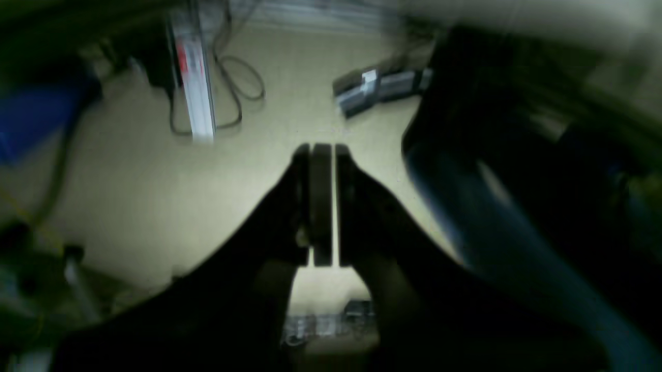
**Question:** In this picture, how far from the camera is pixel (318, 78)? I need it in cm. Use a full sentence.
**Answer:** Pixel (318, 78) sits 86.7 cm from the camera.

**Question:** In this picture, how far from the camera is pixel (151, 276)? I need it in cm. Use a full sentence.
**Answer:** Pixel (151, 276) sits 130.9 cm from the camera.

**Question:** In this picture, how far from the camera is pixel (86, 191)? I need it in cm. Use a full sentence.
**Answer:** Pixel (86, 191) sits 100.4 cm from the camera.

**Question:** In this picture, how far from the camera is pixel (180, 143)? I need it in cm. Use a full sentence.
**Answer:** Pixel (180, 143) sits 93.9 cm from the camera.

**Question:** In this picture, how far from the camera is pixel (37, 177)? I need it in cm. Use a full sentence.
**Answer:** Pixel (37, 177) sits 94.6 cm from the camera.

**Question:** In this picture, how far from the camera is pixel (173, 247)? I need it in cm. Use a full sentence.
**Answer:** Pixel (173, 247) sits 121.7 cm from the camera.

